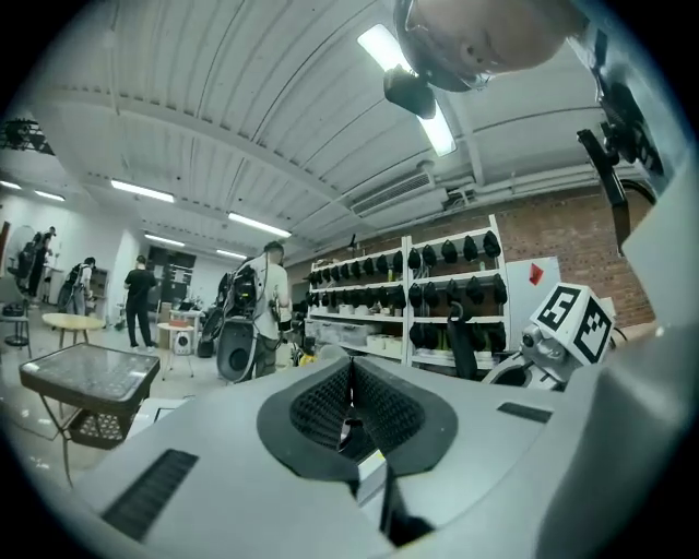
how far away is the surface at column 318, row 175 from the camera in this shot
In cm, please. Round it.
220 centimeters
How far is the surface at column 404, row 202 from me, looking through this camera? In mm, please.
2216 millimeters
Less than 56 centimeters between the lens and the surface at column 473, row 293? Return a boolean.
false
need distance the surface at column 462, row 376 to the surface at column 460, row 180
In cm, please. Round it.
226 centimeters
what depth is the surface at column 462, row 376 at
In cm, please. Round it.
94 centimeters
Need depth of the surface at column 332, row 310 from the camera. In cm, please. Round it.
280 centimeters
